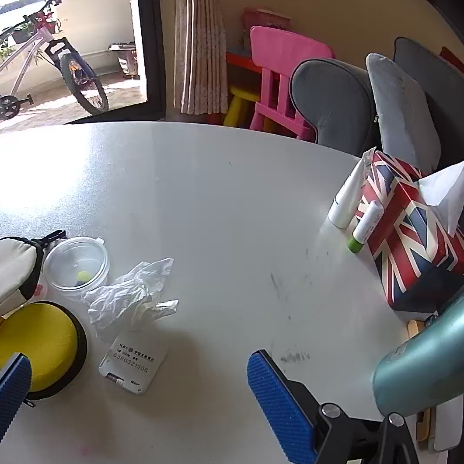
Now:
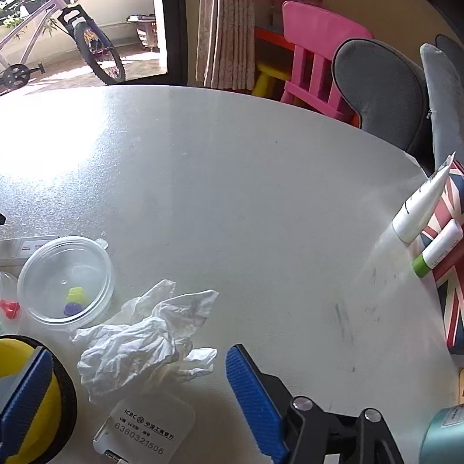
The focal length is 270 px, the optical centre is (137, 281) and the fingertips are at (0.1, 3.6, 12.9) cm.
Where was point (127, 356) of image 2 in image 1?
[119, 298]
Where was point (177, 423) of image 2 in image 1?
[156, 349]
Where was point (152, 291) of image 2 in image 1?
[135, 269]
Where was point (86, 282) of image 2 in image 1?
[90, 265]
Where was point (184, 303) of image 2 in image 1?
[153, 268]
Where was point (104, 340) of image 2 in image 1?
[105, 294]
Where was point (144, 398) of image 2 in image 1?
[132, 332]
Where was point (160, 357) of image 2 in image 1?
[140, 297]
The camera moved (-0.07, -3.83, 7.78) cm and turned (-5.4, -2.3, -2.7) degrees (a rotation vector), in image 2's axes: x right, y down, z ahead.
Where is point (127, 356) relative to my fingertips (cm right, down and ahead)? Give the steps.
Same point in image 1: (119, 298)
Lens distortion: small
Without the rotation = (119, 298) rotated by (5.4, 2.3, 2.7) degrees = (130, 272)
Parallax in y = 272 − 356 = -84 px
Pixels from centre = 272 − 281 = -9 px
Depth = (focal length × move down − pixels from centre × move ahead) ÷ parallax = (270 × (-3.83) − (-9) × 7.78) ÷ (-84) = (-1034.1 − (-70.02)) ÷ (-84) = -964.08 ÷ (-84) = 11.5 cm
Right of the camera ≈ -0.5 cm
Down from the camera ≈ 3.3 cm
Offset = (right, down, depth) − fingertips = (-0.5, 3.3, 11.5) − (0.1, 3.6, 12.9) = (-0.6, -0.3, -1.4) cm
Between the fingers? yes
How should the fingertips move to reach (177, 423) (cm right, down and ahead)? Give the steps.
Same point in image 1: (156, 349)
Lens distortion: too large to triangulate
Estimated depth ≈ 12.2 cm
Right of the camera ≈ 2.0 cm
Down from the camera ≈ 7.2 cm
Offset = (right, down, depth) − fingertips = (2.0, 7.2, 12.2) − (0.1, 3.6, 12.9) = (1.9, 3.6, -0.7) cm
Between the fingers? no
